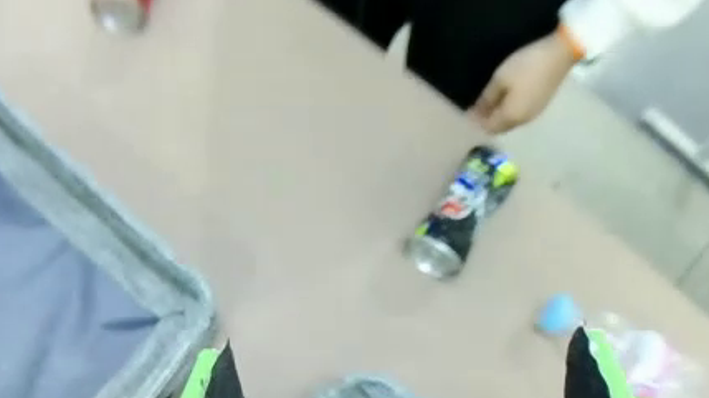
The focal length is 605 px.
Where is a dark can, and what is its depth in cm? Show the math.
Location: (462, 212)
Edge pixels: (421, 271), (504, 154)
Size in pixels = sqrt((504 - 421)**2 + (271 - 154)**2) = 143 px
Physical size ~ 12.0 cm
Distance = focal length * physical size / size in pixels = 605 * 12.0 / 143 = 50.8 cm
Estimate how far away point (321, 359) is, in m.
0.45
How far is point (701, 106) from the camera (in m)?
1.69
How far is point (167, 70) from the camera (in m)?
0.51
